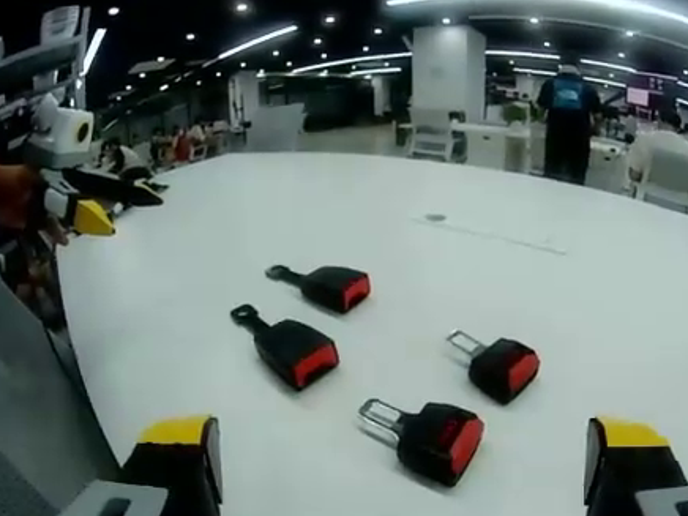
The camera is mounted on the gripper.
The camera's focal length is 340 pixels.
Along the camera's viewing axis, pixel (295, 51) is 547.9cm out.
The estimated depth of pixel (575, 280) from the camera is 38.3cm.
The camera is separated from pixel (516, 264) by 43.7cm.
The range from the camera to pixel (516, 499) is 14.9cm.
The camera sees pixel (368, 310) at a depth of 37.0cm.
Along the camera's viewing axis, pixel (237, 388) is 27.2cm out.
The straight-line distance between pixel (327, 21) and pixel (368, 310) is 590.5cm.
